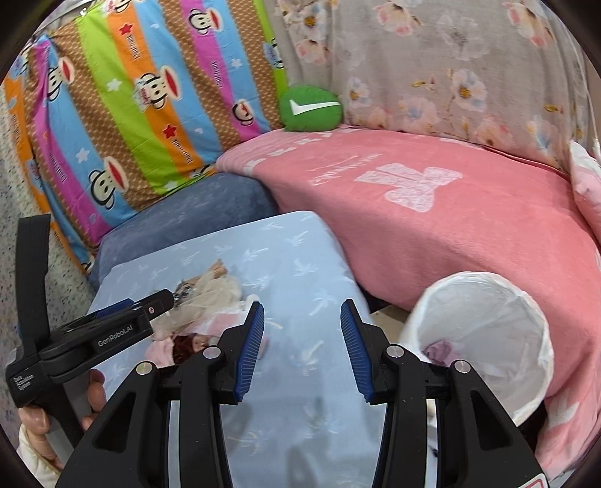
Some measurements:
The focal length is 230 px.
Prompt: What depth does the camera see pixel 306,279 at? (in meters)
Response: About 0.387 meters

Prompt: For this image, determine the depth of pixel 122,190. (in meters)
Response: About 0.763 meters

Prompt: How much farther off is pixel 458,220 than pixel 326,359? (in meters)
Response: About 0.100 meters

